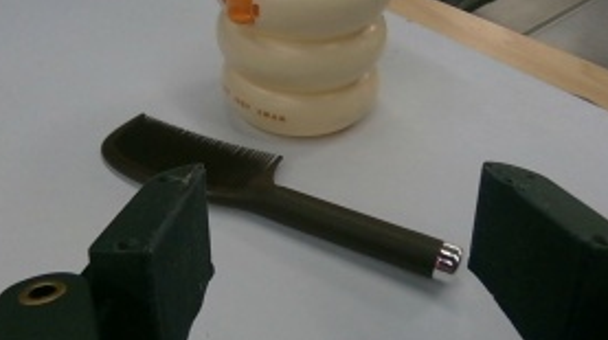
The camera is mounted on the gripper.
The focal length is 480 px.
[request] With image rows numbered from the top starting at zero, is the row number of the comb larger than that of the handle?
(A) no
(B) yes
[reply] A
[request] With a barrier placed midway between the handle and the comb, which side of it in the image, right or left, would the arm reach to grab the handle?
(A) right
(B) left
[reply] A
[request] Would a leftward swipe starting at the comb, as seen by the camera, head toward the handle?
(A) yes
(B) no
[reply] B
